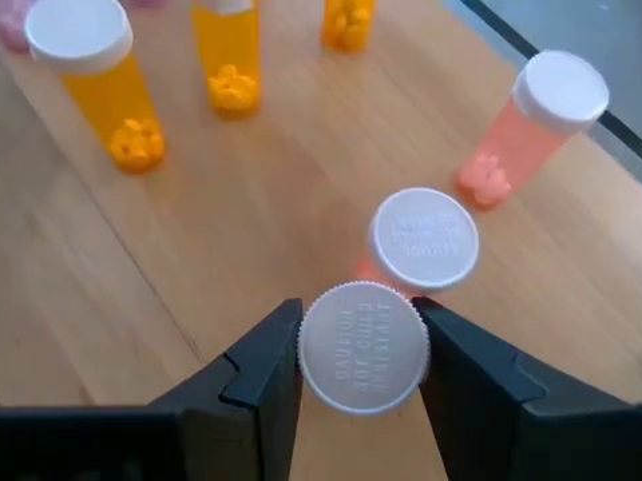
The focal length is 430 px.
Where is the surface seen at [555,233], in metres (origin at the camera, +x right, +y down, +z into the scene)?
(0.098, -0.003, 0.180)

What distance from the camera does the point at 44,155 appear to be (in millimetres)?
332

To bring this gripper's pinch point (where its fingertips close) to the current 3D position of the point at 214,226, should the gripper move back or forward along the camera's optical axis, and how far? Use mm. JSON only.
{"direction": "forward", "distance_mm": 56}

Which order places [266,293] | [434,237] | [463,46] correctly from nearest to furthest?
1. [434,237]
2. [266,293]
3. [463,46]

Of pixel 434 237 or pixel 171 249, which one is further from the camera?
pixel 171 249

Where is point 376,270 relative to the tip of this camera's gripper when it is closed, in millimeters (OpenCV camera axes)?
(3, -11, 0)

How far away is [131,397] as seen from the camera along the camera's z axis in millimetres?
274

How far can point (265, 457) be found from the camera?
65mm

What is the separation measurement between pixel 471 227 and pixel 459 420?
1.97 inches

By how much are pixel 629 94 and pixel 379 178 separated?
5.427 feet

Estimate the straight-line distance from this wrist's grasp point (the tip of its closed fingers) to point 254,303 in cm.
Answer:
5.8

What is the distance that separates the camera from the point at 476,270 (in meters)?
0.17

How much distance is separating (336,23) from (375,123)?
5.1 centimetres

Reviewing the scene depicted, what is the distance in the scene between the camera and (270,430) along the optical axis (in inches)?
2.66

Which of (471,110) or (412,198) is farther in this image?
(471,110)

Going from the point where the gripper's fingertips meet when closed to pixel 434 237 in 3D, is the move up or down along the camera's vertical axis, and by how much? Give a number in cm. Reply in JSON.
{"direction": "up", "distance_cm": 2.0}

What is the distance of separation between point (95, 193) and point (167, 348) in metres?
0.15

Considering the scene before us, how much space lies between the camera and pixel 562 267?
0.573 feet

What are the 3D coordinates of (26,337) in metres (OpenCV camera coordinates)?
(-0.192, 0.063, 0.281)

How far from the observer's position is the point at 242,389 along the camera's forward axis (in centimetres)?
6.3

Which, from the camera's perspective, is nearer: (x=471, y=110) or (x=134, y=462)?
(x=134, y=462)

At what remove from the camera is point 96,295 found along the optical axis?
29.6cm

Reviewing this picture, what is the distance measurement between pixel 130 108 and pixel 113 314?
19.1 cm

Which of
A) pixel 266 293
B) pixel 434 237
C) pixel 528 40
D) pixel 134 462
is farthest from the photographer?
pixel 528 40

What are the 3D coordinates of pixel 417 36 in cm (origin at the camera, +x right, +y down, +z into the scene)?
(4.8, -10.1, 21.4)

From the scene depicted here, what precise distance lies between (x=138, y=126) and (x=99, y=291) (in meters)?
0.18

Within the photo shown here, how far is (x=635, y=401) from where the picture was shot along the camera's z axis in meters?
0.16
